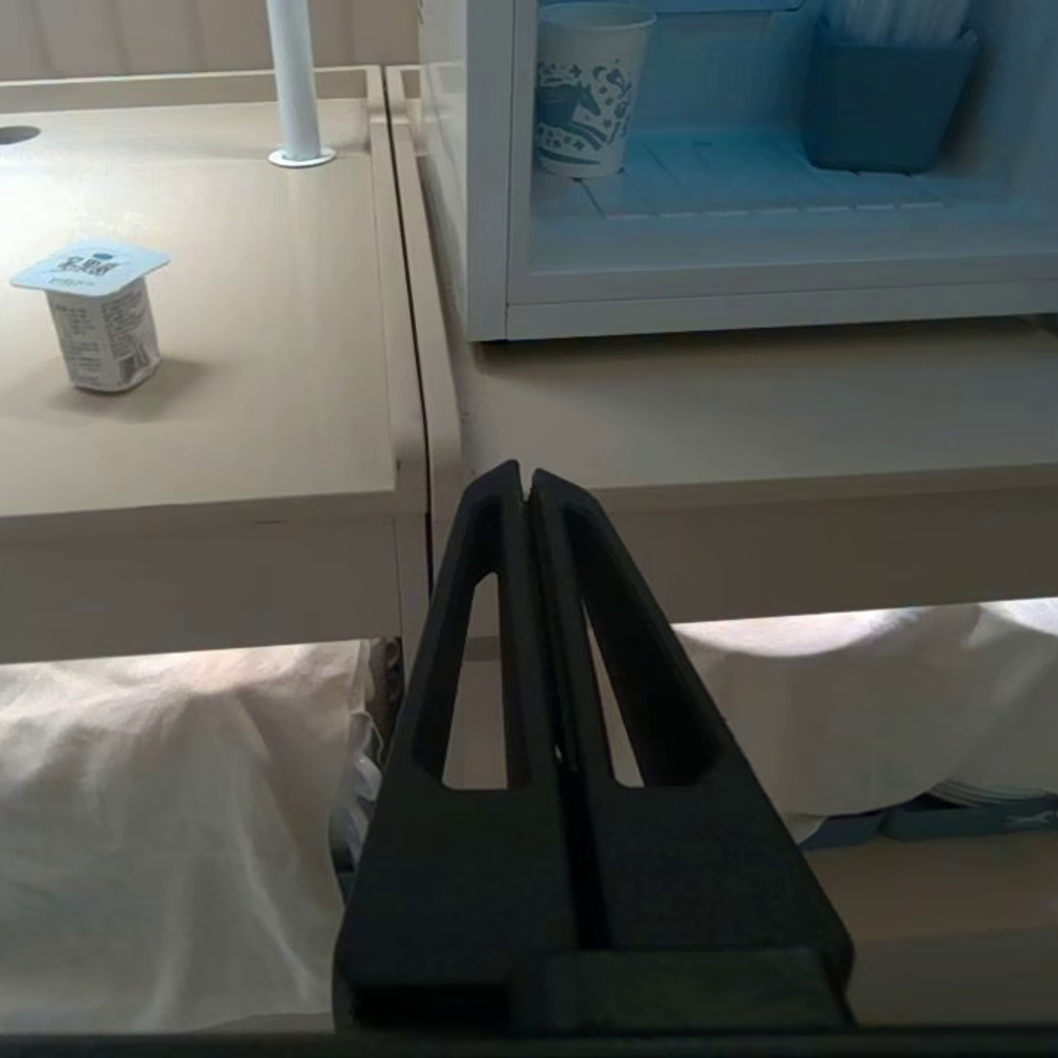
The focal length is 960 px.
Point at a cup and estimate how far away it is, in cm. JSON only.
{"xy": [97, 316], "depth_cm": 48.8}
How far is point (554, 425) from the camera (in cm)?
49.1
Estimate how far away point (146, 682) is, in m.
0.74
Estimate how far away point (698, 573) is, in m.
0.49
